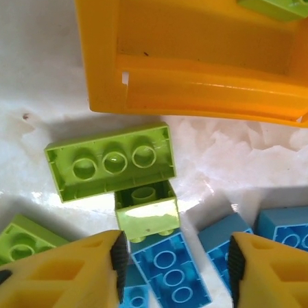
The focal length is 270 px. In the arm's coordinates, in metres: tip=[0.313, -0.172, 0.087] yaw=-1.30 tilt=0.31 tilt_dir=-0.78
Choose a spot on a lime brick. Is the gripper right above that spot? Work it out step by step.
Lime brick: pixel (110, 160)
Spot straight below the gripper: (148, 175)
Offset right in the image ≈ -0.020 m
Offset up in the image ≈ 0.010 m
Image right, in the arm's axes = (cos(yaw), sin(yaw)) = (cos(-1.30), sin(-1.30)) = (0.267, -0.964)
Image up, in the arm's axes = (-sin(yaw), cos(yaw)) = (0.964, 0.267)
Move = offset right · image right + offset up · image up = -0.020 · (0.267, -0.964) + 0.010 · (0.964, 0.267) = (0.004, 0.022) m
New position = tip + move = (0.313, -0.172) + (0.004, 0.022) = (0.317, -0.150) m
Length of the move = √(0.004² + 0.022²) = 0.022 m
Lined up (within 0.02 m)? 0.022 ≥ 0.02, so no
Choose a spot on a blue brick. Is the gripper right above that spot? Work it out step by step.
Blue brick: pixel (166, 270)
Spot straight below the gripper: (148, 175)
Offset right in the image ≈ 0.008 m
Offset up in the image ≈ -0.060 m
Image right, in the arm's axes = (cos(yaw), sin(yaw)) = (cos(-1.30), sin(-1.30)) = (0.267, -0.964)
Image up, in the arm's axes = (-sin(yaw), cos(yaw)) = (0.964, 0.267)
Move = offset right · image right + offset up · image up = 0.008 · (0.267, -0.964) + (-0.060) · (0.964, 0.267) = (-0.056, -0.024) m
New position = tip + move = (0.313, -0.172) + (-0.056, -0.024) = (0.257, -0.196) m
Length of the move = √((-0.056)² + (-0.024)²) = 0.061 m
Lined up (within 0.02 m)? 0.061 ≥ 0.02, so no
